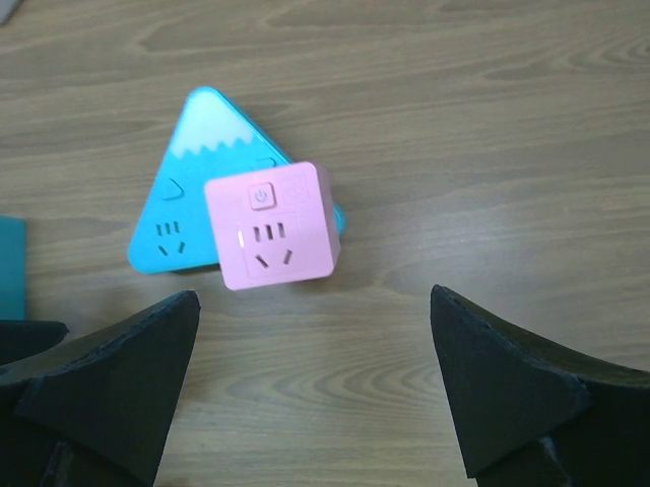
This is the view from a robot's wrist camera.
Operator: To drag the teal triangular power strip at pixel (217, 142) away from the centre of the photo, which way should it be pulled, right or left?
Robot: Left.
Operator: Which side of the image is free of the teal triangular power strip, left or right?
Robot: Right.
